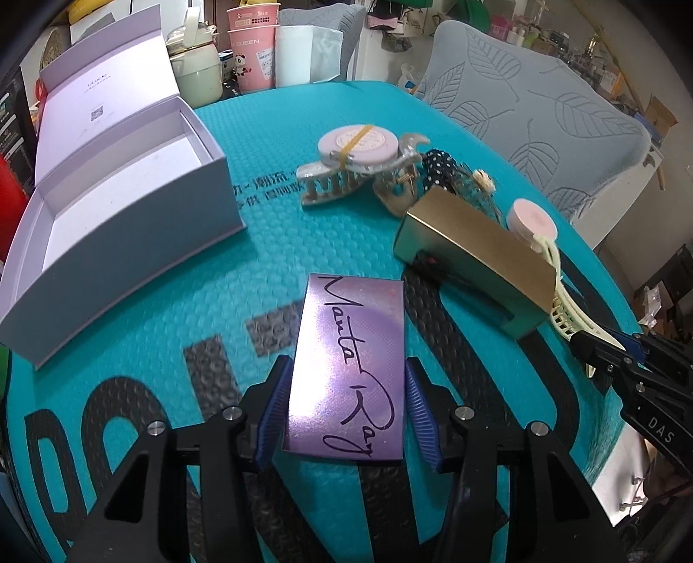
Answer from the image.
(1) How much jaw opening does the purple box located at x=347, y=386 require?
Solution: 5 centimeters.
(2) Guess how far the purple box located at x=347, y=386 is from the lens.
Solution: 10 centimeters.
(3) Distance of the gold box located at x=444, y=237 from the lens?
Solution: 13 centimeters.
